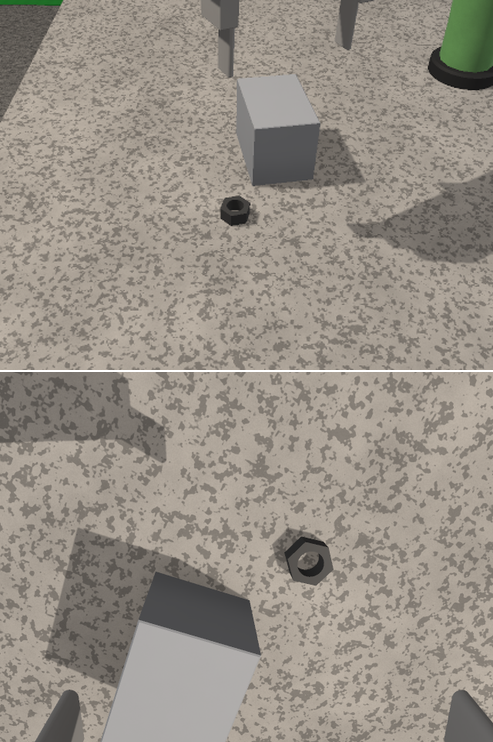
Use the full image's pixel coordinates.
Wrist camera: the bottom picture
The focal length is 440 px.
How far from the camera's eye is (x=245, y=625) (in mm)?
252

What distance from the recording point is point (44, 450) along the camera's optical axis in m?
0.254

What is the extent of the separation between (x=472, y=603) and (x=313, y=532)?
0.399 ft

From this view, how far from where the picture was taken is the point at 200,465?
10.37 inches

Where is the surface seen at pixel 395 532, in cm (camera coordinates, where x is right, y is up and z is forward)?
(9.5, 1.6, 28.6)

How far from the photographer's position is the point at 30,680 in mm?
298

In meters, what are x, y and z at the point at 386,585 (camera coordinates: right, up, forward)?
(0.092, -0.019, 0.297)

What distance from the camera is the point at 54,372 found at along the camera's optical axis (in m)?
0.242

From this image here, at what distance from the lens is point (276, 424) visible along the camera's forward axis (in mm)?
260

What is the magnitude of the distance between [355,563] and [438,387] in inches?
4.47

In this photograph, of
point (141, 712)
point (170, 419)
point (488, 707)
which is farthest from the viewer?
point (488, 707)

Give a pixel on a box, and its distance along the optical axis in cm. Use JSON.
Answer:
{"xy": [184, 666], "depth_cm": 22.2}

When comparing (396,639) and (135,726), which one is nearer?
(135,726)

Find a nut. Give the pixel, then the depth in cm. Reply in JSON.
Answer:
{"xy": [313, 572], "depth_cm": 28.2}

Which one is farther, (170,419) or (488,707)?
(488,707)

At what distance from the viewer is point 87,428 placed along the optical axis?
0.826 ft

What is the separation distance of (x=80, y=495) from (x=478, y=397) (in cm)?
24.2

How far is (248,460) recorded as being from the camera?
265 mm

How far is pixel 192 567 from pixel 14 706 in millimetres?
163
